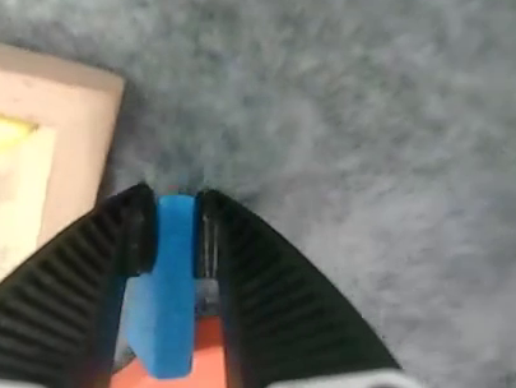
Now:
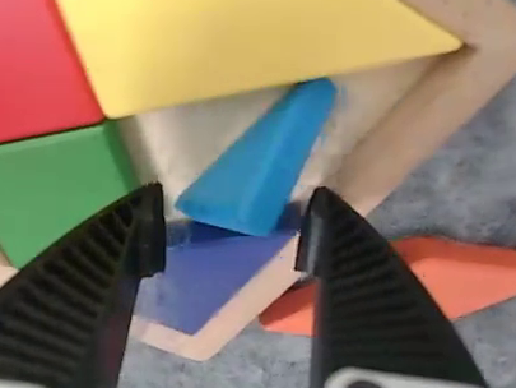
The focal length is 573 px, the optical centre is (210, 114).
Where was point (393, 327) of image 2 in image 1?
on the gripper
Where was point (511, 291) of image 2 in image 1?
hidden
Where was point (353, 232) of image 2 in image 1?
on the gripper
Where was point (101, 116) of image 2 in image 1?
out of view
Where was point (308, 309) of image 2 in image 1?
out of view
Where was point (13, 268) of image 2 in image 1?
out of view
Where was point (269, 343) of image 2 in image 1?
out of view
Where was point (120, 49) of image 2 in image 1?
out of view
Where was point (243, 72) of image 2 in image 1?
out of view
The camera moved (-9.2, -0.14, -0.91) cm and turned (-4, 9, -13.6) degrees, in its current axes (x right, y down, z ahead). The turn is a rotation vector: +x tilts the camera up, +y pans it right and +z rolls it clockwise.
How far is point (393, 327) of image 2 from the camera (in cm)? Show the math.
Match in image 1: it moves with the camera, so can't triangulate
Estimated depth ≈ 8.7 cm
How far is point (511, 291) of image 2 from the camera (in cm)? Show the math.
Match in image 1: hidden, so can't triangulate
Estimated depth ≈ 14.5 cm
